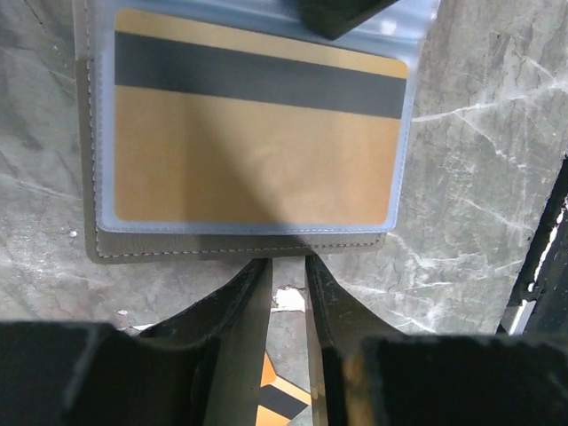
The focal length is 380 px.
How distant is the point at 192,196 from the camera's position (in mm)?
108

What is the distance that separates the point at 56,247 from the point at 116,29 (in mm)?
74

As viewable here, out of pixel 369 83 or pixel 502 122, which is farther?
pixel 502 122

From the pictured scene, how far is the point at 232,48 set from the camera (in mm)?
102

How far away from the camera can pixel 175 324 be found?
3.10 inches

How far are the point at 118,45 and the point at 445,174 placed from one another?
4.98 inches

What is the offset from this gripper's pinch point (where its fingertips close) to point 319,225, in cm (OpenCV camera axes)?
(1.0, -1.4, -2.7)

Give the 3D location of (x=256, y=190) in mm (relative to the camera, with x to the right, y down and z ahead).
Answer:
(-8, -7, 113)

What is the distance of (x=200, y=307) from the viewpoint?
9.1 centimetres

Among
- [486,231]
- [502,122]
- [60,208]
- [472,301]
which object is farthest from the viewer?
[472,301]

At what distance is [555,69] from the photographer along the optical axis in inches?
5.83

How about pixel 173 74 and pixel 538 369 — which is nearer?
pixel 538 369

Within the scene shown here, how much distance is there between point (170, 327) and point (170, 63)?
65 millimetres

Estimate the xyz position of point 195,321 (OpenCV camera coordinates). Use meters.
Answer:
(-0.018, 0.023, 0.080)

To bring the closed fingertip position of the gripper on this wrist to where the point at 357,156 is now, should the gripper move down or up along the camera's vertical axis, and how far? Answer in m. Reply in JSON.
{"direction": "up", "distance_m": 0.036}

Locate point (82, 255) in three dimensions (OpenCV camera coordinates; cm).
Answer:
(-6.8, 1.4, 13.3)

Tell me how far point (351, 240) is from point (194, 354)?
0.303ft

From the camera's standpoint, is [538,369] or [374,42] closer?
[538,369]

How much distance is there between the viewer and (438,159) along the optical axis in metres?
0.153

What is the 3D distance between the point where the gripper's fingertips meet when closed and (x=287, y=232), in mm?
32

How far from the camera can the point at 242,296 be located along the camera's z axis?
0.097 m

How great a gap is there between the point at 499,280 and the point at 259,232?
0.485 feet

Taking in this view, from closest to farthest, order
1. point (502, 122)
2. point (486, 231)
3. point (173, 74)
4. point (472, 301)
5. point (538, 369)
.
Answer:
point (538, 369)
point (173, 74)
point (502, 122)
point (486, 231)
point (472, 301)

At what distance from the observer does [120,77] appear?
0.097 meters

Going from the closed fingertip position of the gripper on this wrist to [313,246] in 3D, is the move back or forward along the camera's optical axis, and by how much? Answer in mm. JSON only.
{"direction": "back", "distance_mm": 18}

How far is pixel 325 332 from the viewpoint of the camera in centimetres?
7.4

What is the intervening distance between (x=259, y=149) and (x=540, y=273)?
18.2cm
